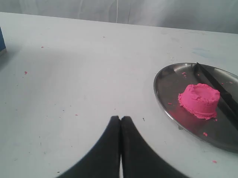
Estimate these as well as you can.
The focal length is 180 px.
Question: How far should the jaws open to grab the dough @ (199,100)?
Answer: 7.3 centimetres

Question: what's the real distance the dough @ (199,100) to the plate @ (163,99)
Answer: 6.6 centimetres

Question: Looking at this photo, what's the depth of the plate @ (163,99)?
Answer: 36.9 centimetres

